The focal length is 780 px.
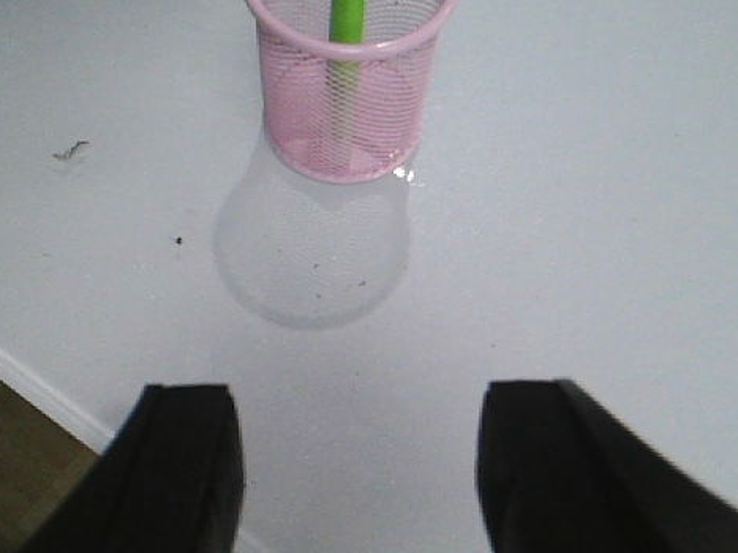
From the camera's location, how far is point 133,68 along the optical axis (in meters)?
0.401

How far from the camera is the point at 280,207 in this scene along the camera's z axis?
37.2 centimetres

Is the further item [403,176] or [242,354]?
[403,176]

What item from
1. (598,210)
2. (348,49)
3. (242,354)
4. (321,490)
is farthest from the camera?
(598,210)

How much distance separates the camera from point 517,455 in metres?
0.097

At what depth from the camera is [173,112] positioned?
0.391 m

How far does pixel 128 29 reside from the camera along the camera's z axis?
16.21 inches

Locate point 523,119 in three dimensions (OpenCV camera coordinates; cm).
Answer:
(8.0, -8.2, 40.4)

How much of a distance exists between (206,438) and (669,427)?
0.940 feet

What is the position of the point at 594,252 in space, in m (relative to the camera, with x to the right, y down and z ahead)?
(0.107, -0.012, 0.373)

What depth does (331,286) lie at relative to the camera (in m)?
0.356

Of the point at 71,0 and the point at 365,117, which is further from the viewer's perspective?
the point at 71,0

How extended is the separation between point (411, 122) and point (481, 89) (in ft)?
0.218

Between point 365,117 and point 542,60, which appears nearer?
point 365,117

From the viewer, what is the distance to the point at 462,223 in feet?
1.229

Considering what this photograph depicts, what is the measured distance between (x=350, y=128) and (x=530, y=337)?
0.123 m

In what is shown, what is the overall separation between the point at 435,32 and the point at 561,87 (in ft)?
0.449

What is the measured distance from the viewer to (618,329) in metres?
0.356

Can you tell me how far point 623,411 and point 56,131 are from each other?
0.296m

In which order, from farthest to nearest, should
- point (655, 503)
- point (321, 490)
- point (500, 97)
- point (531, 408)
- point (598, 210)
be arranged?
point (500, 97), point (598, 210), point (321, 490), point (531, 408), point (655, 503)

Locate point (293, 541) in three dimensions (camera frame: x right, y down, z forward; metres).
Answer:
(-0.030, 0.102, 0.309)

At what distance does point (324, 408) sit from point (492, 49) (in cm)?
21.8

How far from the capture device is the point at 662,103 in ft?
1.357
